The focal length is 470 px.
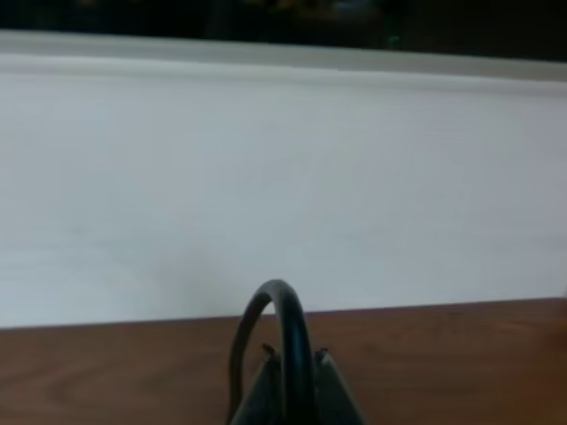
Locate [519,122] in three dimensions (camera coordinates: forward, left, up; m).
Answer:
(0.582, -0.293, 0.111)

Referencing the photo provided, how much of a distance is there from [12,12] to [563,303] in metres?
0.91

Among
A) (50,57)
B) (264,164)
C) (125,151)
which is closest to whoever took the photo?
(50,57)

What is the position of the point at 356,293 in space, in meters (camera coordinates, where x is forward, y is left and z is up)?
(0.692, -0.107, -0.120)

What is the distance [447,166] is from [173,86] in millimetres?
347

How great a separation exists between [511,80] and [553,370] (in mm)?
425

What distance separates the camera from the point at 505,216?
66.1 cm

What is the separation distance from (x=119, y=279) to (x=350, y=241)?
30.6 cm

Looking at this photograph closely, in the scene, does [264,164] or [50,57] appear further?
[264,164]

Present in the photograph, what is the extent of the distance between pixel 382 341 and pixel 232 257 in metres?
0.26

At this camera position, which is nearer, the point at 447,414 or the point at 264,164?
the point at 264,164

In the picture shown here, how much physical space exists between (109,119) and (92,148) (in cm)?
3.9

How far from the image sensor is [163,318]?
65.6cm

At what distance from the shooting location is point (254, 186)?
0.56 meters

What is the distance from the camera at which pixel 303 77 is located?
50.8 centimetres

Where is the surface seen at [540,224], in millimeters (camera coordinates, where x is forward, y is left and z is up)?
(682, -376, -17)

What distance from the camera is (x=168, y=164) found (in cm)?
53.1

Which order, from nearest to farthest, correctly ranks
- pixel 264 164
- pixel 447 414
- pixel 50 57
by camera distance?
pixel 50 57 < pixel 264 164 < pixel 447 414

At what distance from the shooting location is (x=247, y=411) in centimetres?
7.0

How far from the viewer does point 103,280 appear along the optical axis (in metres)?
0.60

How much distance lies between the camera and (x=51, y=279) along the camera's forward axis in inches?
23.09

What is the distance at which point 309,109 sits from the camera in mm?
527
